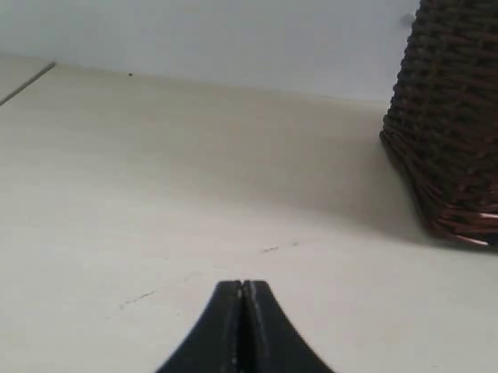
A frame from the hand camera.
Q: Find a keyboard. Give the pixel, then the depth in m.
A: Not in view.
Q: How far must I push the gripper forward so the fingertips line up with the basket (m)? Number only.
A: 0.252
